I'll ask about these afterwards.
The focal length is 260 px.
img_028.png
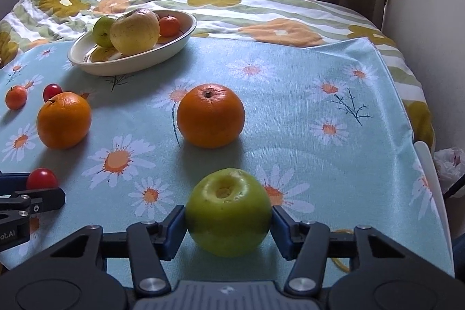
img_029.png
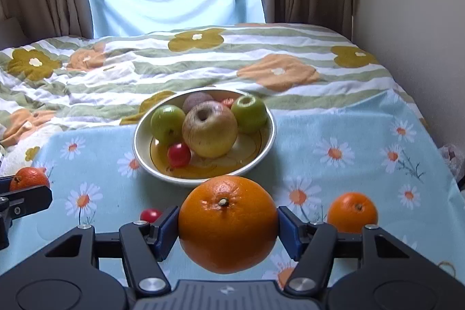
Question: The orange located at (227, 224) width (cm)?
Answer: 4.8

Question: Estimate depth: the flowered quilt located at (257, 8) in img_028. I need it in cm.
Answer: 95.1

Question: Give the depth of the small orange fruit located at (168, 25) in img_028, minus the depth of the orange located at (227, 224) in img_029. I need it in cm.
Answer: 24.5

